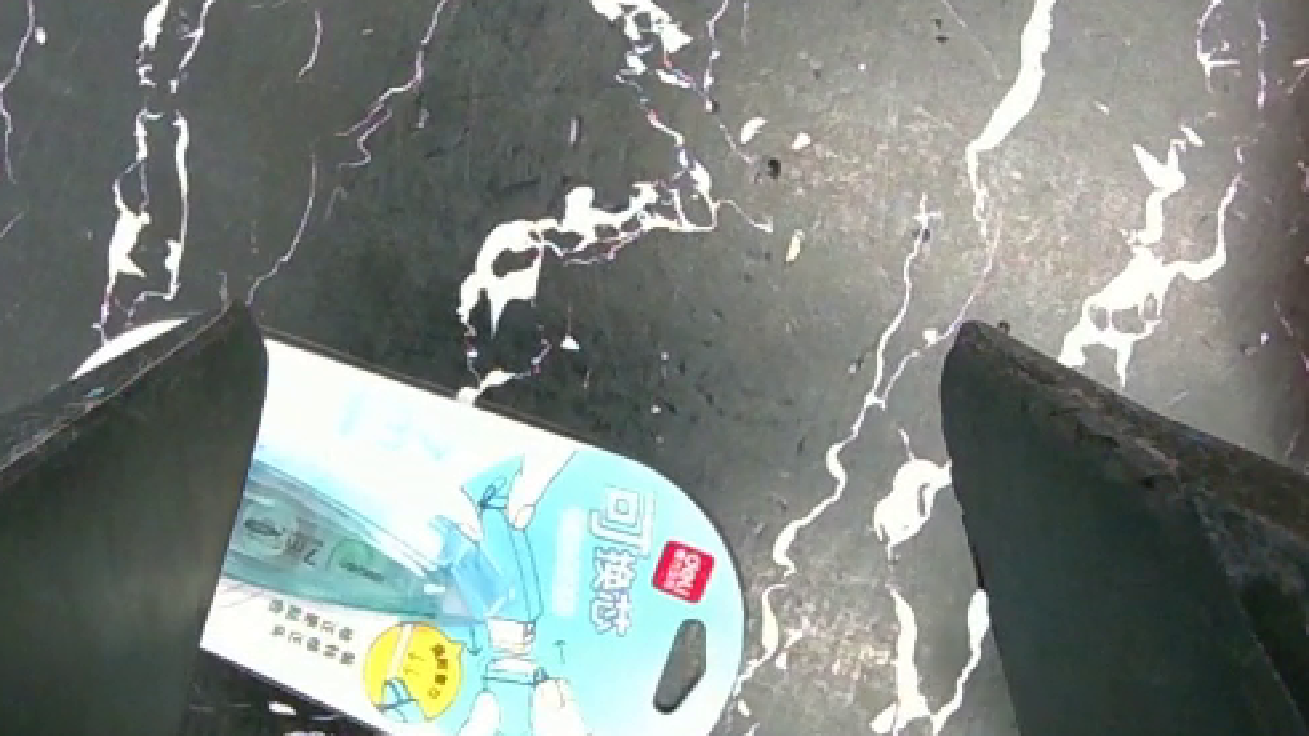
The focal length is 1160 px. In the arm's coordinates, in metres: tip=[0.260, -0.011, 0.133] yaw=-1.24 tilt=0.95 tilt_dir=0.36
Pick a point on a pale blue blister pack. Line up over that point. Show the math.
Pale blue blister pack: at (462, 596)
Spot straight below the gripper: (621, 321)
Gap right in the image ≈ -0.035 m
Gap up in the image ≈ -0.062 m
Image right, in the arm's axes = (cos(yaw), sin(yaw)) = (cos(-1.24), sin(-1.24)) = (0.325, -0.946)
Image up, in the arm's axes = (-sin(yaw), cos(yaw)) = (0.946, 0.325)
Move = gap right * image right + gap up * image up = -0.035 * (0.325, -0.946) + (-0.062) * (0.946, 0.325) = (-0.070, 0.013) m
New position = tip + move = (0.260, -0.011) + (-0.070, 0.013) = (0.190, 0.002) m
Length of the move = sqrt((-0.070)^2 + 0.013^2) = 0.071 m
Lined up before moving (within 0.02 m)? 0.071 >= 0.02, so no
